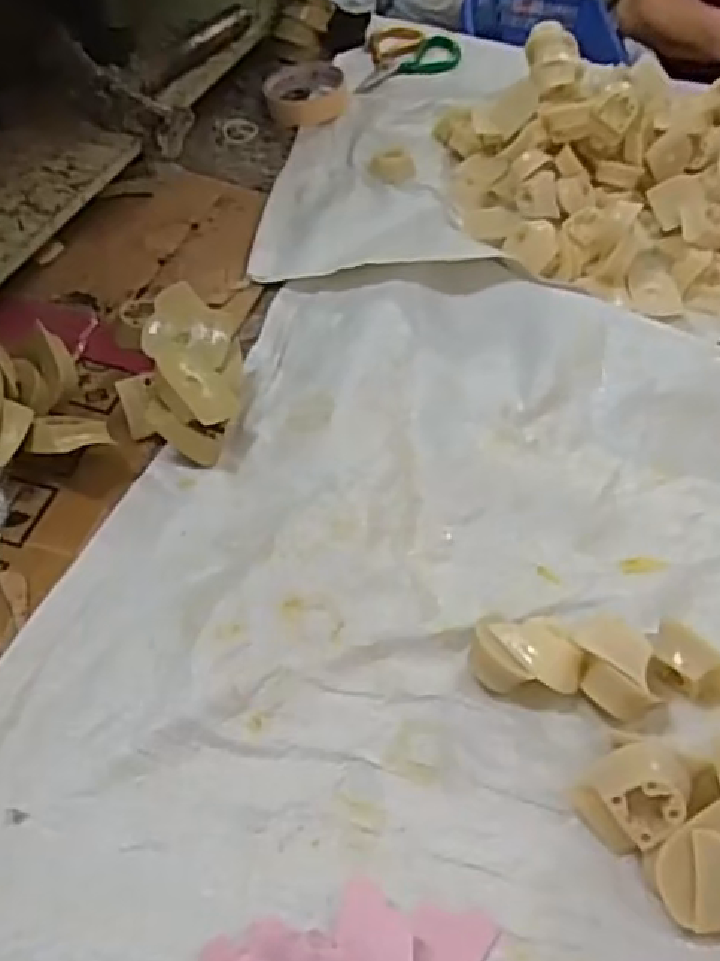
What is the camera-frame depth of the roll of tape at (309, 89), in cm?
89.6
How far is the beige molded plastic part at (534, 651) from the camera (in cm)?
46.1
